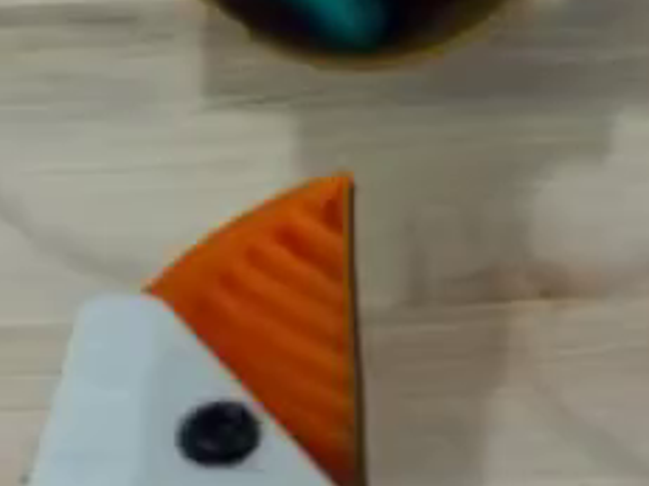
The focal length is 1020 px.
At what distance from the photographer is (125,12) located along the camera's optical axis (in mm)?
414

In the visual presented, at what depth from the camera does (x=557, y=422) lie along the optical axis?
474mm

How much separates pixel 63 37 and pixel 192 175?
0.076 meters

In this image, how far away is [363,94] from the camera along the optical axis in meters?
0.427

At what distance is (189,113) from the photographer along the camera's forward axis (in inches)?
16.80

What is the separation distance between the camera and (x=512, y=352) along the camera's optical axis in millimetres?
463

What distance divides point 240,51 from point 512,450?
0.221 m

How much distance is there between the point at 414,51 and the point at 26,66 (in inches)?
6.93

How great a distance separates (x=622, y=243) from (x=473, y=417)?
0.104 m

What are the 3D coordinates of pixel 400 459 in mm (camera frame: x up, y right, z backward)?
(-100, 35, -477)

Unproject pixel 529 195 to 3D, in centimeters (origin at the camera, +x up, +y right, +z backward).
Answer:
(2.1, 8.9, -44.2)

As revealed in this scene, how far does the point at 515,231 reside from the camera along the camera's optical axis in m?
0.446

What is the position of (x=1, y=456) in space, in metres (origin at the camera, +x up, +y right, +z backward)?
(-0.096, -0.146, -0.468)

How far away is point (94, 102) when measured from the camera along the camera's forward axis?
42.5 cm

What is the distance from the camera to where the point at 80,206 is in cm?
43.7

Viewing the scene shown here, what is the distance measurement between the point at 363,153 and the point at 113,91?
10.7 cm

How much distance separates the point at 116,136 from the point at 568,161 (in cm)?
19.3

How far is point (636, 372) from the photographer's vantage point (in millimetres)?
467
